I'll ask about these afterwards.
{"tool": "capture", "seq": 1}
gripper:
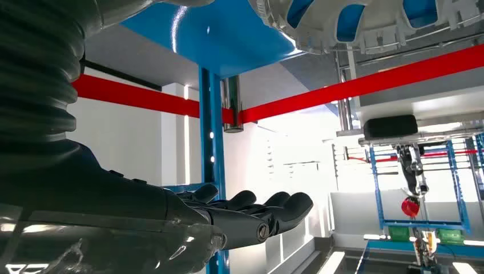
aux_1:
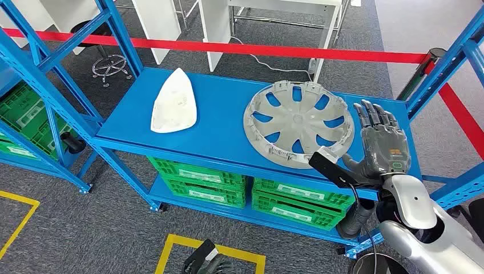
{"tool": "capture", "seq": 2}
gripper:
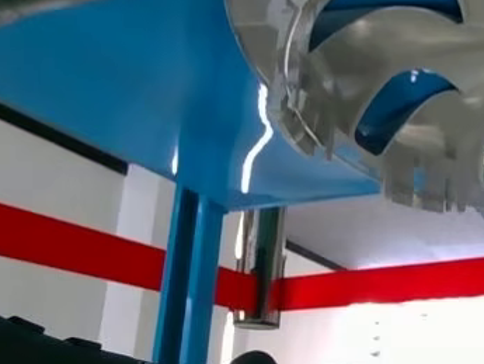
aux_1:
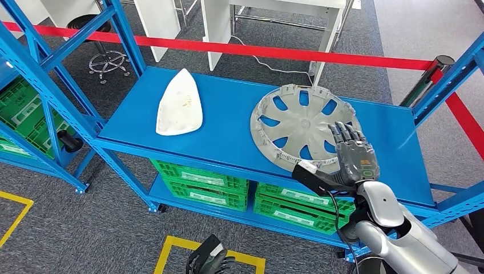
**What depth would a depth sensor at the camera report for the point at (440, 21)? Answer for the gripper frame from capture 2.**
12.6 in.

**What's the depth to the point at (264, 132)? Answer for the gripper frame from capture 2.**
The depth is 19.5 in.

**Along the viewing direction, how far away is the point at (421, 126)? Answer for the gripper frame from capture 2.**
Roughly 16.7 in.

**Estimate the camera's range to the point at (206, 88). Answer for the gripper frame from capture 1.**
27.0 in.

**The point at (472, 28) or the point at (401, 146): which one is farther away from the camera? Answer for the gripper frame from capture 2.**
That would be the point at (401, 146).

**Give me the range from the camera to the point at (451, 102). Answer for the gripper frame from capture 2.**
It's roughly 15.9 in from the lens.

